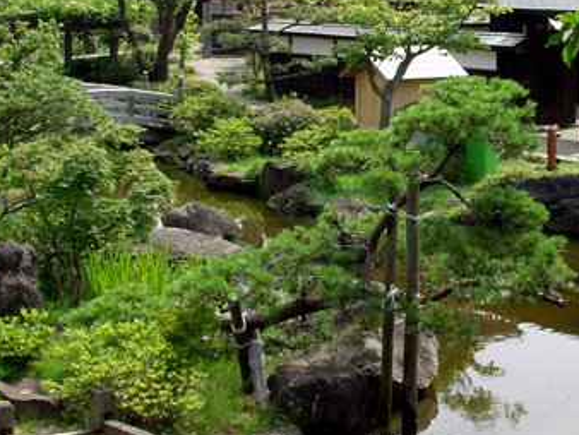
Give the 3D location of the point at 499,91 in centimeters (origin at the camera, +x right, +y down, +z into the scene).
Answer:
(189, -113, 1125)

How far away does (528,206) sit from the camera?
429 inches

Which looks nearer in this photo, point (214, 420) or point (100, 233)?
point (214, 420)

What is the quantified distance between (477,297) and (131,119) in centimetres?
1589

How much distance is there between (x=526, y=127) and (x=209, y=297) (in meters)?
3.13

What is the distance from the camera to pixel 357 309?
11.3 m

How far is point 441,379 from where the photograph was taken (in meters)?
13.0

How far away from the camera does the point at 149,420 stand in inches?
411

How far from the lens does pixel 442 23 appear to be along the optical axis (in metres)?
19.9

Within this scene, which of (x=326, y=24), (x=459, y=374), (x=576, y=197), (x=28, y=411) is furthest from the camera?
(x=326, y=24)

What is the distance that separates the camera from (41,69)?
1418cm

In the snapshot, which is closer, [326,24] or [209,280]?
[209,280]

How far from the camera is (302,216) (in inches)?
777

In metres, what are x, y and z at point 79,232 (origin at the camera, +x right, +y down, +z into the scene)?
(-2.11, 0.14, 13.24)

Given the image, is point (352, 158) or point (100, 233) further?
point (100, 233)

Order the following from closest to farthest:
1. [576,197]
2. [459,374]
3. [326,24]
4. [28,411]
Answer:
[28,411], [459,374], [576,197], [326,24]

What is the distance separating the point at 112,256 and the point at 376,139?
354cm

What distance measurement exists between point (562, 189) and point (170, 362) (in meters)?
8.69

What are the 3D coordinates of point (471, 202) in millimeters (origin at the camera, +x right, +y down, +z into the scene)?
(1601, -124, 11034)

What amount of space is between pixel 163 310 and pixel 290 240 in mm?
1265

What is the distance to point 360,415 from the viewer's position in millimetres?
11306

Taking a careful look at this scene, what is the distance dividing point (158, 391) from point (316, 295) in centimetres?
166

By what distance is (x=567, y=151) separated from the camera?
2137cm
